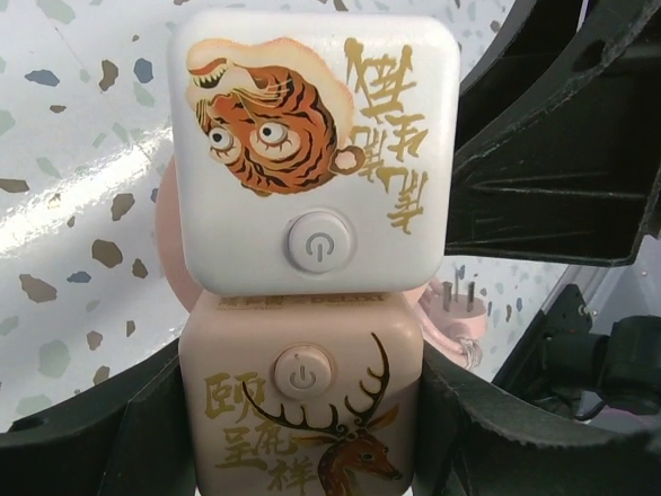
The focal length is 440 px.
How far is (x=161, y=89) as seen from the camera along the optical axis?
288mm

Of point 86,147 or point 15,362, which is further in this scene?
point 86,147

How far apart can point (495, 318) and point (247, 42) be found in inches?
17.70

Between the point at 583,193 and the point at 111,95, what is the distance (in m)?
0.264

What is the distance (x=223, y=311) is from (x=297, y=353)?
1.9cm

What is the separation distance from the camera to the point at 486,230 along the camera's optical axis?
0.485ft

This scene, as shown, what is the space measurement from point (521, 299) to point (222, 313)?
470 mm

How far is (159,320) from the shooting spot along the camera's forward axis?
27.8 cm

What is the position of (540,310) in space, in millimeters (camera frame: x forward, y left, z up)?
(519, -250, -75)

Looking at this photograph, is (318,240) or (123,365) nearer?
(318,240)

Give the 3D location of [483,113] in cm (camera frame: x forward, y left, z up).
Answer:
(17.1, -5.9, 5.2)

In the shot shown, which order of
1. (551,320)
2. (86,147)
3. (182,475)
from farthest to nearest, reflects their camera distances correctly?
(551,320) > (86,147) > (182,475)

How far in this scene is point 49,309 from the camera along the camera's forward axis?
0.245 m

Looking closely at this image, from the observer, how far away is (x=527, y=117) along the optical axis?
0.128 metres

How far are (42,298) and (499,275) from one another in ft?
1.369

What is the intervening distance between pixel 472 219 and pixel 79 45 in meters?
0.254

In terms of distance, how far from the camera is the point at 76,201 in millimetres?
256

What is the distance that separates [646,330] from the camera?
15.91 inches

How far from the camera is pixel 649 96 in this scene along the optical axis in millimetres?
120

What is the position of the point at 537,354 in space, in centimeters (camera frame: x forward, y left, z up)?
(48.8, -23.2, -12.0)

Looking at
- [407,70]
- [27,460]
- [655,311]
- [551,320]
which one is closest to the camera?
[27,460]

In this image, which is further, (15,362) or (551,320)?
(551,320)

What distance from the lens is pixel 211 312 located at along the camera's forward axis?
98 millimetres
